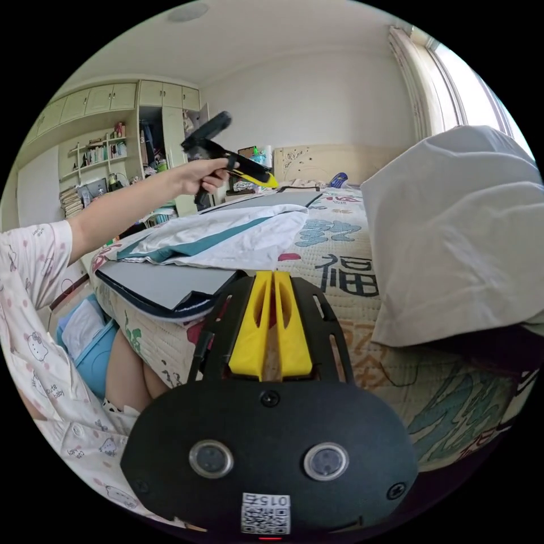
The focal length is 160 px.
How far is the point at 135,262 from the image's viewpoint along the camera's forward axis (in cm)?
32.5

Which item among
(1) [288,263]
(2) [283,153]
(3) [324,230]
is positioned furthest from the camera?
(2) [283,153]

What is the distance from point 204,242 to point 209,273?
116 mm

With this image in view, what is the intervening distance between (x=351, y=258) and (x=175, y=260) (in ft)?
1.06

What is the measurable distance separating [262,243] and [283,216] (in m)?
0.19

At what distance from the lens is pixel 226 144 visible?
264.8 cm

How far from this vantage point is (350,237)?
0.35 meters

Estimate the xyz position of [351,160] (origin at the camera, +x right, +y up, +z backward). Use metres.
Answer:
(1.314, 1.904, -2.018)

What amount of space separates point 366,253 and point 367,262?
36 millimetres

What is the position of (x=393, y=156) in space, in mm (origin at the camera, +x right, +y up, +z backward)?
(1974, 1937, -1687)

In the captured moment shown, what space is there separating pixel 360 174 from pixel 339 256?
2.75 m

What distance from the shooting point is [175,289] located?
210 millimetres

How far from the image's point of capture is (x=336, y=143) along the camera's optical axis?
6.510 ft

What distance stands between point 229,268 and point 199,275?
0.05 metres

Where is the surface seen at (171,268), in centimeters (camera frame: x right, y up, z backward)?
(-18.3, 1.6, -26.6)

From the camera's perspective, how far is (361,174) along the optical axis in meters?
2.05

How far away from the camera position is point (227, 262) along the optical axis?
0.25 metres

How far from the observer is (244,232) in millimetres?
357

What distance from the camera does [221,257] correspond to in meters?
0.27

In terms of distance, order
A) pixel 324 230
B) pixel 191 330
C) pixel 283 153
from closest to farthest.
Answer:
1. pixel 191 330
2. pixel 324 230
3. pixel 283 153

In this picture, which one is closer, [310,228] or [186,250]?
[186,250]

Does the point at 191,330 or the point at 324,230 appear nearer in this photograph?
the point at 191,330

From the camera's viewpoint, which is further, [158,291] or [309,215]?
[309,215]
